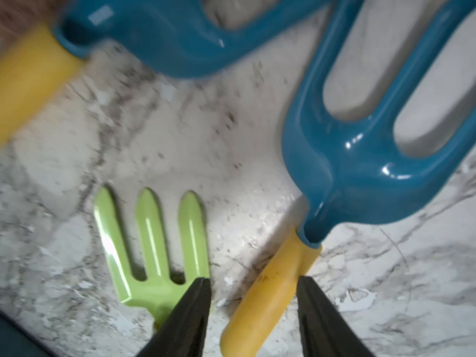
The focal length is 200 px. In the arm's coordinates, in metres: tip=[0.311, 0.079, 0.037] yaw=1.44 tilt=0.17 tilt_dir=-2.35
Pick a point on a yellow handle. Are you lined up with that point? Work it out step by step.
Yellow handle: at (274, 293)
Where the gripper would land: (255, 248)
Gap right in the image ≈ 0.012 m
Gap up in the image ≈ -0.010 m
Image right, in the arm's axes = (cos(yaw), sin(yaw)) = (cos(1.44), sin(1.44)) = (0.130, 0.991)
Image up, in the arm's axes = (-sin(yaw), cos(yaw)) = (-0.991, 0.130)
Move = gap right × image right + gap up × image up = 0.012 × (0.130, 0.991) + (-0.010) × (-0.991, 0.130) = (0.011, 0.011) m
Goal = tip + move = (0.311, 0.079) + (0.011, 0.011) = (0.322, 0.090) m
Distance to move = √(0.011² + 0.011²) = 0.016 m
Lined up (within 0.02 m)? 0.016 < 0.02, so yes
